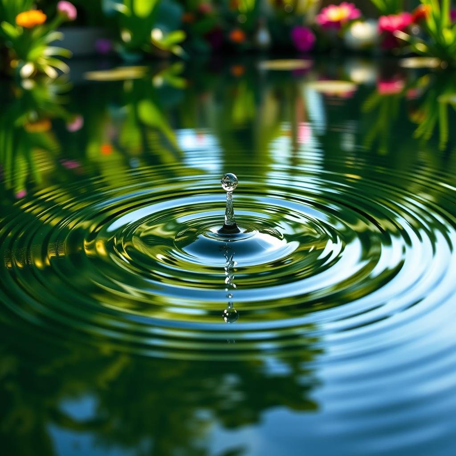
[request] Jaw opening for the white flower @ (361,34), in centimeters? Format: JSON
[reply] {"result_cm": 7}
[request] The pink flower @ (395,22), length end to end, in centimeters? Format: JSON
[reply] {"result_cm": 7}
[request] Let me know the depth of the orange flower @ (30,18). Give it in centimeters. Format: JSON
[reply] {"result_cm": 157}
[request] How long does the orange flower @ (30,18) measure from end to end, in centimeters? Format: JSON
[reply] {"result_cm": 5}
